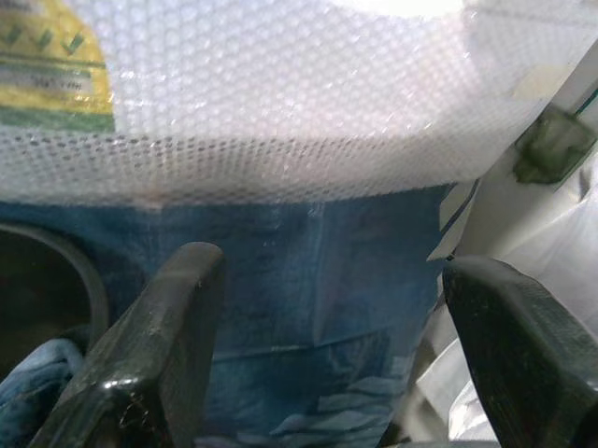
<question>For this image, determine the depth of the point at x=532, y=54.</question>
<answer>32.8 cm</answer>
<question>the blue cloth at x=318, y=271 further than 100 cm from cam
True or false?</question>
<answer>false</answer>
<question>What's the camera depth reading for the point at x=122, y=136?</question>
<answer>25.3 cm</answer>
<question>distance the blue cloth at x=318, y=271 and the point at x=149, y=325</question>
<answer>36.5 cm</answer>
<question>For the log: distance between the point at x=182, y=194 and the point at x=181, y=144?</question>
<answer>4.9 cm</answer>
<question>Where along the depth axis is the point at x=318, y=35, counting from the camera?</question>
<answer>25.1 cm</answer>
<question>For this image, is the point at x=181, y=144 less than 14 cm away from the camera? True or false?</question>
<answer>false</answer>
<question>How far apart, point to point, are the point at x=122, y=136 and the point at x=318, y=35?</question>
<answer>14.8 cm</answer>
